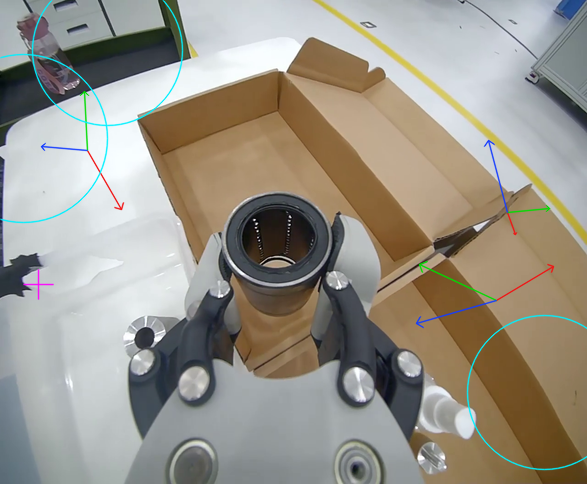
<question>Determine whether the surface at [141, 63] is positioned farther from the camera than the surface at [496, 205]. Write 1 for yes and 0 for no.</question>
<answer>1</answer>
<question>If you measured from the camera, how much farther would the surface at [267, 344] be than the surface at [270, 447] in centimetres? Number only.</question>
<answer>18.2</answer>
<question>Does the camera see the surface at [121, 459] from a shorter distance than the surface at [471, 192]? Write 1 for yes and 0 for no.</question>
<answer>1</answer>
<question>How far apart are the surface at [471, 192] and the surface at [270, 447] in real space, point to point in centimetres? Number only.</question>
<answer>43.4</answer>
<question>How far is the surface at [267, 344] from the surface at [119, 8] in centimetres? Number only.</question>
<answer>207.7</answer>
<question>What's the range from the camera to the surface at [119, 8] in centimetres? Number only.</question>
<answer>121.6</answer>
